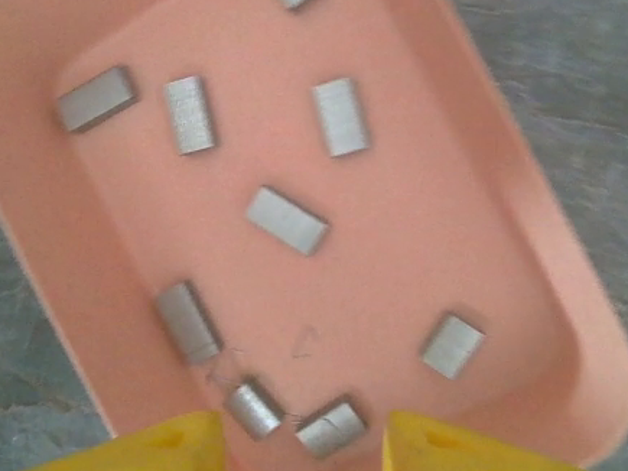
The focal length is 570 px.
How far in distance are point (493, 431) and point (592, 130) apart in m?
0.10

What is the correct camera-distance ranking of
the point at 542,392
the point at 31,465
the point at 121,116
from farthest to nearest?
the point at 31,465, the point at 121,116, the point at 542,392

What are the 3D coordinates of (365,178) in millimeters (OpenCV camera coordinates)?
(17, -18, 180)

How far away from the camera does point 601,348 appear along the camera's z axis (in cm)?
14.0

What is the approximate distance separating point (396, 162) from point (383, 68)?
30 millimetres

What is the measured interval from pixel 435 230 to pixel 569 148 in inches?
1.86

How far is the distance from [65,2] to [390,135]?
10.6 cm

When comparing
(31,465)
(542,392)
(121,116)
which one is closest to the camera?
(542,392)

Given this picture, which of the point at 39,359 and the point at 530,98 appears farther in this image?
the point at 39,359

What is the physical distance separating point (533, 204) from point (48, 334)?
0.17 meters

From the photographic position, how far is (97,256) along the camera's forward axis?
0.595ft

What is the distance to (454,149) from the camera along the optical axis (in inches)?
6.84

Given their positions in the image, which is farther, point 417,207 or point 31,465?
point 31,465

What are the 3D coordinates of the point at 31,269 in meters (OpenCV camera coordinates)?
(-0.079, 0.009, 0.155)

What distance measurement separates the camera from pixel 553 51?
0.557ft

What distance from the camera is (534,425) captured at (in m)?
0.16

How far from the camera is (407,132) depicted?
176 mm

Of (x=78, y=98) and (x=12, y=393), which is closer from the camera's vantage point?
(x=78, y=98)

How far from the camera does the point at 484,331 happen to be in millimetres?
179

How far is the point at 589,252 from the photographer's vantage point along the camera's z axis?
0.17 m

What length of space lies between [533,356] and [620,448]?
0.04 meters

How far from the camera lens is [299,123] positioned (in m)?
0.18

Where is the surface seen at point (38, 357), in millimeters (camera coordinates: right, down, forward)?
(-103, 45, 208)
